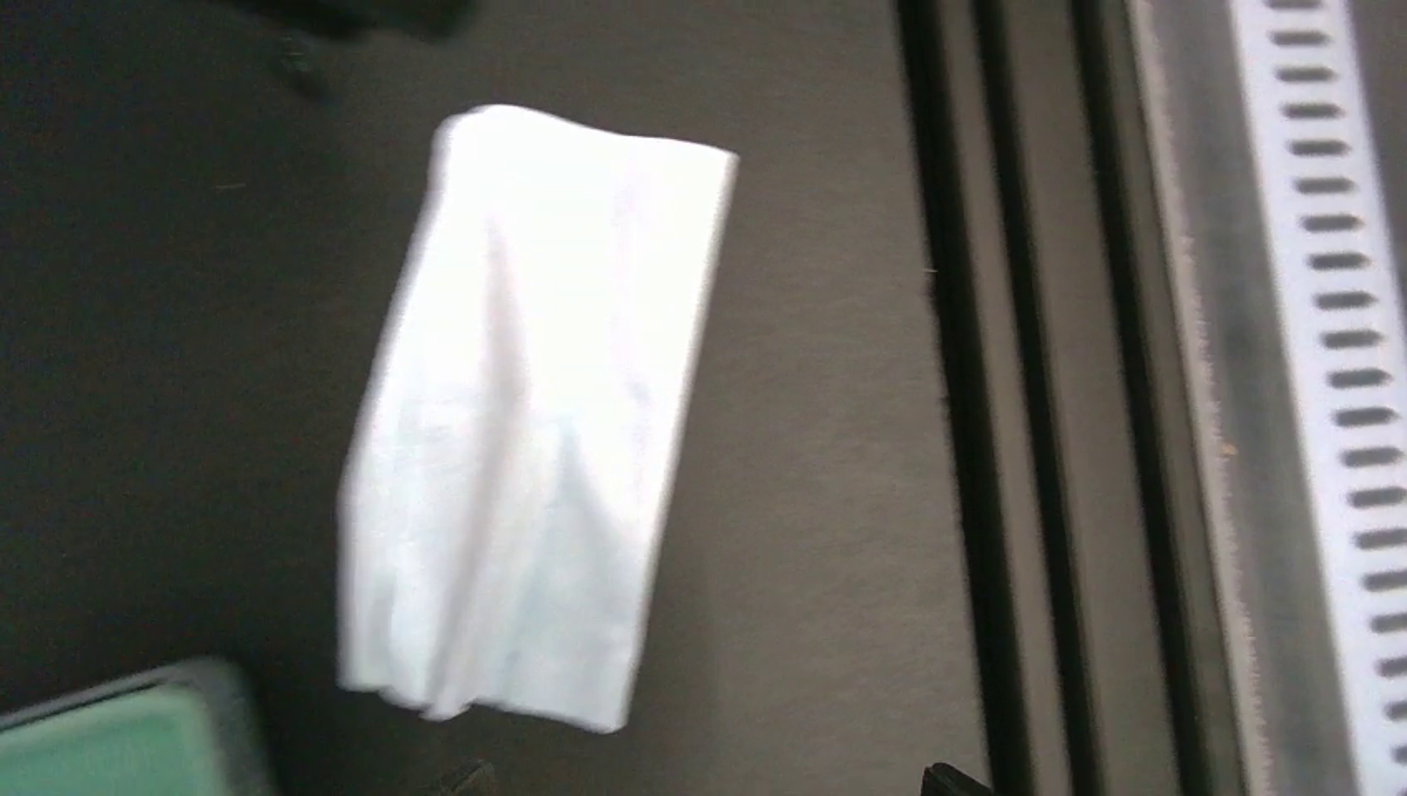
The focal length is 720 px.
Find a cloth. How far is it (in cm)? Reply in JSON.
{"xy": [515, 443], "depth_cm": 16.1}
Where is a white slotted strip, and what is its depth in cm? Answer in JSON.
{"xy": [1326, 223], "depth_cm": 19.9}
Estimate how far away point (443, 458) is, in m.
0.161
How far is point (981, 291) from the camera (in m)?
0.186
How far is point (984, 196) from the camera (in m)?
0.189
